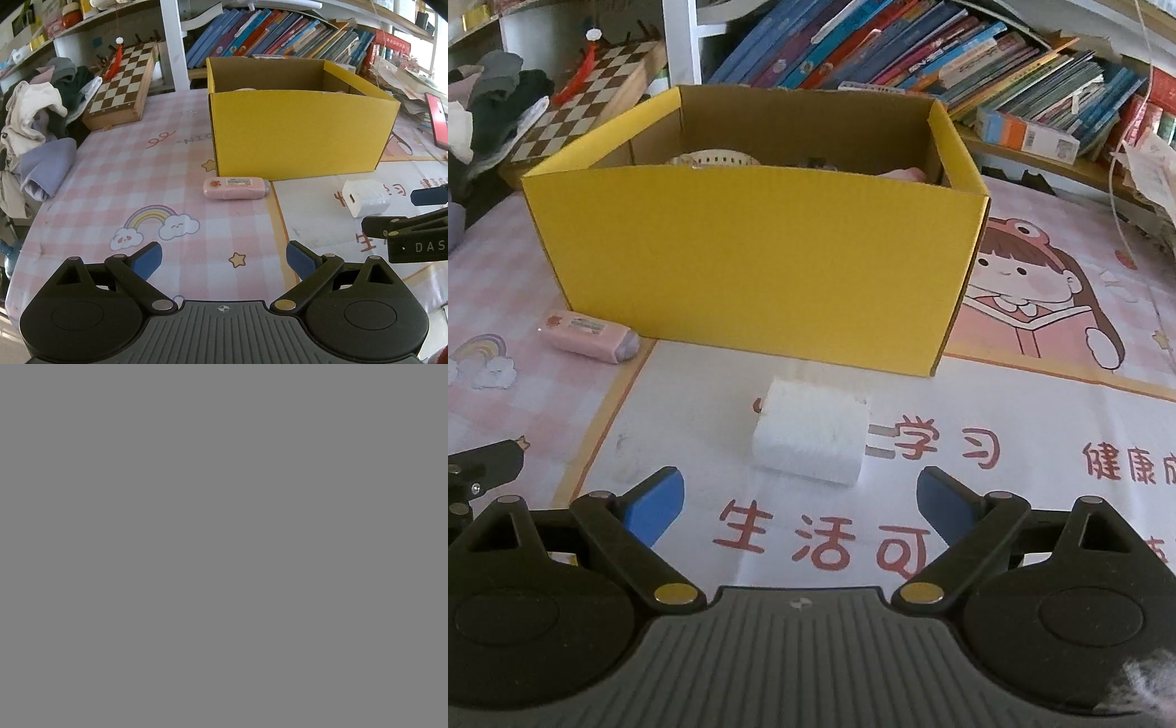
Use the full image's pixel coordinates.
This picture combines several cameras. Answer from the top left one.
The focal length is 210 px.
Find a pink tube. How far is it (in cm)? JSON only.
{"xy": [236, 188], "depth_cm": 22.6}
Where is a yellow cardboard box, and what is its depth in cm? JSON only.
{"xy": [302, 134], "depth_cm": 20.3}
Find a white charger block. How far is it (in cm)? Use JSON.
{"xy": [364, 197], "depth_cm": 19.5}
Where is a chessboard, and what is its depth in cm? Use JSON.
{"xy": [120, 87], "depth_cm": 38.9}
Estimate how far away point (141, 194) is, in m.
0.252
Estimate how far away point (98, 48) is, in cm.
58.5
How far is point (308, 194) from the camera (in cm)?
23.5
